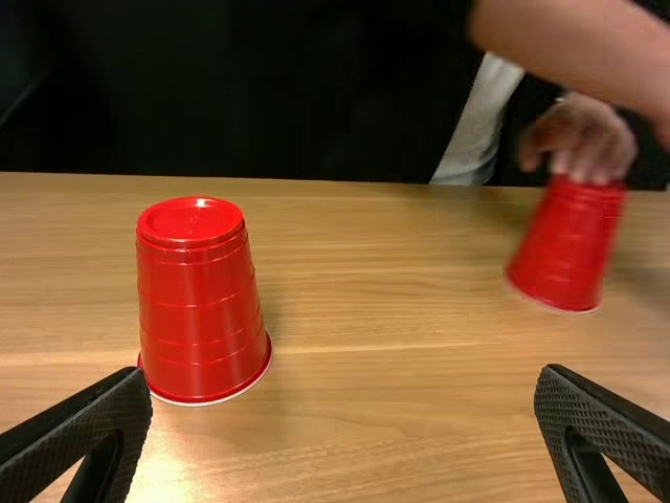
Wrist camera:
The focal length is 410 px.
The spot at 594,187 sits 36 cm from the camera.
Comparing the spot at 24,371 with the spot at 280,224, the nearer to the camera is the spot at 24,371.
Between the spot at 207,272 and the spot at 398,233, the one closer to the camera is the spot at 207,272.
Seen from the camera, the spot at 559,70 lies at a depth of 34 cm.
